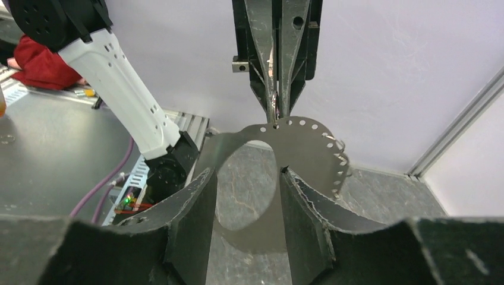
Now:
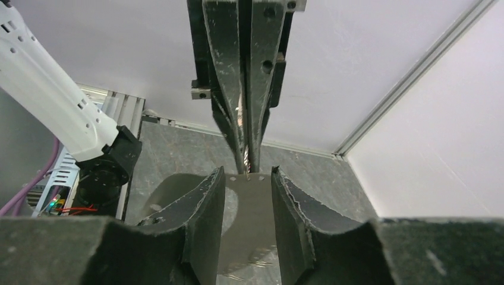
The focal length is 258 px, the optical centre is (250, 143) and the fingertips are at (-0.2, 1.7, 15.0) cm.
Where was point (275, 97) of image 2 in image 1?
[311, 67]
